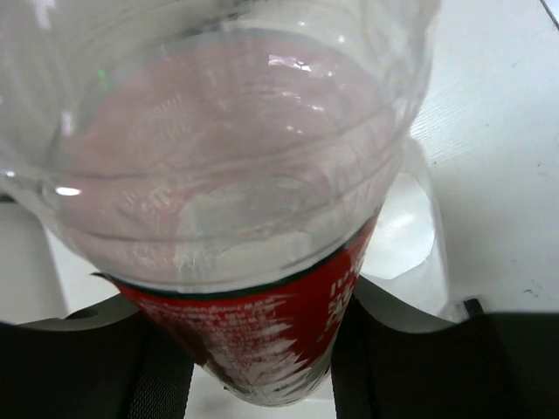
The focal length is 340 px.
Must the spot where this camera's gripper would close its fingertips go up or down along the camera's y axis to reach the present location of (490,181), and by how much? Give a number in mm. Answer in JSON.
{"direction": "up", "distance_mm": 58}

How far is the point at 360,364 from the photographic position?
0.076 m

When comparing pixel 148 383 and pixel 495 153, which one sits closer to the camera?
pixel 148 383

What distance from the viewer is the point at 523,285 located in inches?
15.79

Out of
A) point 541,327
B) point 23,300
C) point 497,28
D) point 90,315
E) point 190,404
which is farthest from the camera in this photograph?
point 23,300

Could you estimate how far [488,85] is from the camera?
1.351 feet

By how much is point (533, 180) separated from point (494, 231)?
0.072 metres

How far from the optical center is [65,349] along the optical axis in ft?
0.166

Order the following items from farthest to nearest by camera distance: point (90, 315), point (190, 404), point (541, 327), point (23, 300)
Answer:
1. point (23, 300)
2. point (190, 404)
3. point (90, 315)
4. point (541, 327)

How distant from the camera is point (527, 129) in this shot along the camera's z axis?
0.396m

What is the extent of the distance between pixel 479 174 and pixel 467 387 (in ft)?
1.470

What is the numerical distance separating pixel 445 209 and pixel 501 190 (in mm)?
66

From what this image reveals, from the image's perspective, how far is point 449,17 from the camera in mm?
430

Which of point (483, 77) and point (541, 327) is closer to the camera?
point (541, 327)

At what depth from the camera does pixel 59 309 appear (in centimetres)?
88.9

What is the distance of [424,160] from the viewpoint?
1.474 ft

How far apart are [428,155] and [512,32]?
166 millimetres

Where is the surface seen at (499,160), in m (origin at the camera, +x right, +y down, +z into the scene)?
(0.265, -0.066, 0.410)

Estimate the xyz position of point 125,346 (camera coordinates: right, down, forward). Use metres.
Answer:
(-0.032, 0.027, 0.069)

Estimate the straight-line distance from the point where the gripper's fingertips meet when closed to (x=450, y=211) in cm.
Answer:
36.6

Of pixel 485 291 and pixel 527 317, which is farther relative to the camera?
pixel 485 291

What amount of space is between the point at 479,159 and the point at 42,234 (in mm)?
1041

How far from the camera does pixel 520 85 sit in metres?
0.397

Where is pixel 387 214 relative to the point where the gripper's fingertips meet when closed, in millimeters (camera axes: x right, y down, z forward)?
(155, -17, 323)

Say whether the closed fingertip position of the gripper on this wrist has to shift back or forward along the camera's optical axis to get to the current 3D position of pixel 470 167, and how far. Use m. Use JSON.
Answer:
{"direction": "forward", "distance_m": 0.275}

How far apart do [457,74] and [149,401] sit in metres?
0.484

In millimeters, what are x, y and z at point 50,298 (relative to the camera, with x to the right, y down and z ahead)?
(-612, 224, 902)
